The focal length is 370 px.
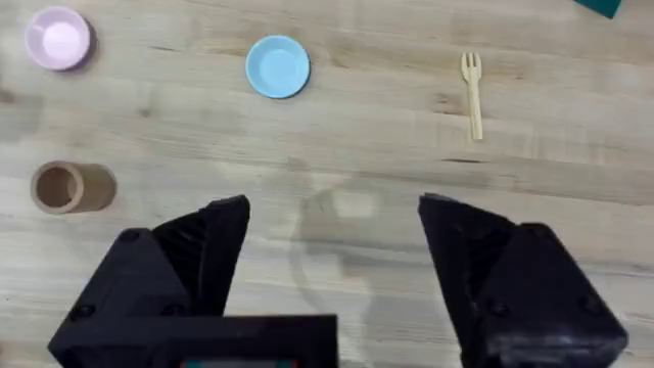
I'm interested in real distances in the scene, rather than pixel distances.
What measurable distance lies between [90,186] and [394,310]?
0.39 metres

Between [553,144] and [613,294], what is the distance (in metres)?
0.21

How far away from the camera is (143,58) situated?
1.545ft

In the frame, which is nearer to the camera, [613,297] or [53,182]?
[53,182]

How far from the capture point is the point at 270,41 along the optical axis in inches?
18.39

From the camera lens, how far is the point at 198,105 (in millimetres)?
471

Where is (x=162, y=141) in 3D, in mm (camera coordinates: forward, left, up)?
(468, 211, 47)

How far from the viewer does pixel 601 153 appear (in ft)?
1.59

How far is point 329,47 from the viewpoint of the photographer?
18.87 inches

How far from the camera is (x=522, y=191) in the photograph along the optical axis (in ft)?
1.57

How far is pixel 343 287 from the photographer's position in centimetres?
46.8

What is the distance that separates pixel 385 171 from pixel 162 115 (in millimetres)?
289

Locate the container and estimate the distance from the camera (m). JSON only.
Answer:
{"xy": [71, 188], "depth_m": 0.443}

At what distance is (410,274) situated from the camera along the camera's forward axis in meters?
0.47

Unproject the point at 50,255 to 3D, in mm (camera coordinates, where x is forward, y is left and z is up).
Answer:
(458, 345, -94)

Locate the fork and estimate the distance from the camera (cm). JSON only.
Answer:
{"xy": [472, 92], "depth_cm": 47.9}

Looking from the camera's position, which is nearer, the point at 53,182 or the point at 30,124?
the point at 53,182

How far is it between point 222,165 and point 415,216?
0.25 meters
